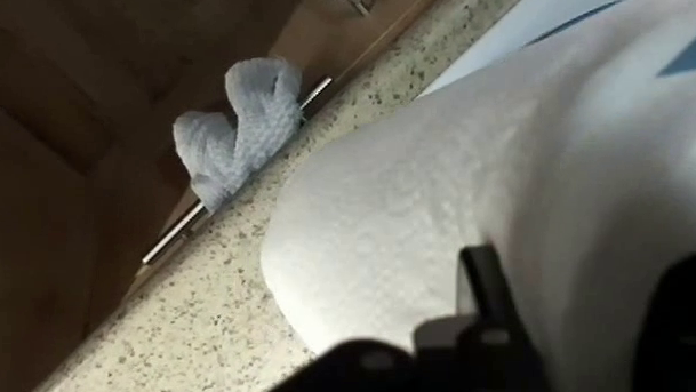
The distance between the lens and the point at (x=473, y=216) is 17.5 cm.
Looking through the camera, the counter at (x=184, y=373) is about 60.3 cm away.
The z-distance from the camera to the point at (x=585, y=317) is 14.2 cm.
The point at (x=103, y=228) lies at roughly 103.4 cm from the camera.
Comparing the point at (x=343, y=46) with the point at (x=506, y=205), the object at greater depth is the point at (x=343, y=46).
The point at (x=20, y=278) appears at a camera distance of 89.4 cm.
